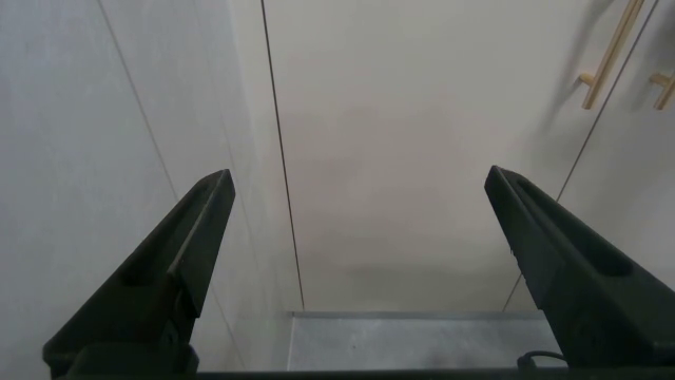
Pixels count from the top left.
point column 139, row 26 range from camera: 19cm
camera-to-point column 36, row 132 distance: 13cm
range delta point column 280, row 322 minus point column 257, row 150: 18cm
point column 444, row 87 depth: 39cm
true distance point column 280, row 322 to point column 139, row 26: 53cm
distance from point column 36, row 132 to point column 444, row 87: 37cm
point column 257, row 150 to point column 154, row 110 dist: 23cm
